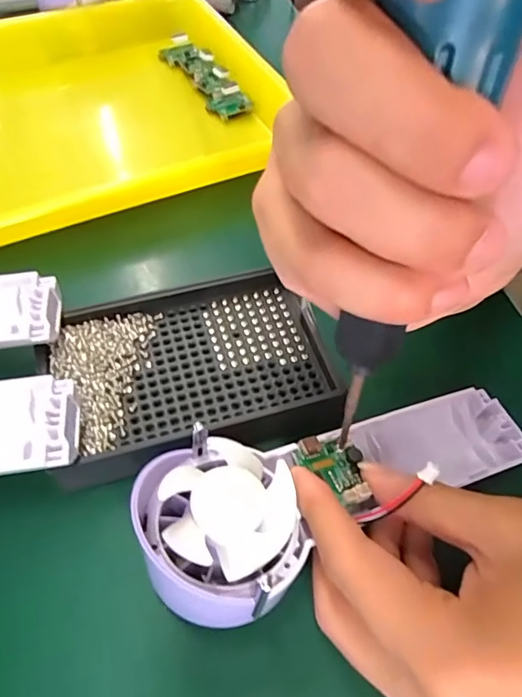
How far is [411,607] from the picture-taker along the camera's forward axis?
0.13 meters

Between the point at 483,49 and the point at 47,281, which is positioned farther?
the point at 47,281

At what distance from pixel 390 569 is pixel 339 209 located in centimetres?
10.4

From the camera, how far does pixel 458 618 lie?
0.403 ft

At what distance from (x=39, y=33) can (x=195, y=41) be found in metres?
0.13

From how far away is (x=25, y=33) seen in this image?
441mm

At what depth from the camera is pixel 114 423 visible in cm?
22.7

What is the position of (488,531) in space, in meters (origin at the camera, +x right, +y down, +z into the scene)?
(0.073, 0.060, 0.151)

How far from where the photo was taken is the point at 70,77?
0.47 m

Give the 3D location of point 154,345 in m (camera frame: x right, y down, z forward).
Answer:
(-0.055, 0.001, 0.257)

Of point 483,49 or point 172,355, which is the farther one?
point 172,355

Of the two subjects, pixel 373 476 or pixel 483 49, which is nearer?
pixel 483 49

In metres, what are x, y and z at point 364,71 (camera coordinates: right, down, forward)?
(0.020, -0.052, 0.102)

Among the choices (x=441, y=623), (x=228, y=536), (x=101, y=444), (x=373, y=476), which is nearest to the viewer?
(x=441, y=623)

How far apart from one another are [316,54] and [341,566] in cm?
13.3

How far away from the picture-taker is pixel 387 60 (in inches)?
3.98

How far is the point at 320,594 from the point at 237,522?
0.04m

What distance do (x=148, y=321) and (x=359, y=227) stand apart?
169 millimetres

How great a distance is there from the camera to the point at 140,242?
0.34m

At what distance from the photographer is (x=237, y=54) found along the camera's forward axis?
0.43 meters

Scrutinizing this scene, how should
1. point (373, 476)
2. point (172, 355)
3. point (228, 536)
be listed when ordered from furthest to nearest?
1. point (172, 355)
2. point (373, 476)
3. point (228, 536)

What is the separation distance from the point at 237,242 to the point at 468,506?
246 mm

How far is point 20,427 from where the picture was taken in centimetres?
21.0
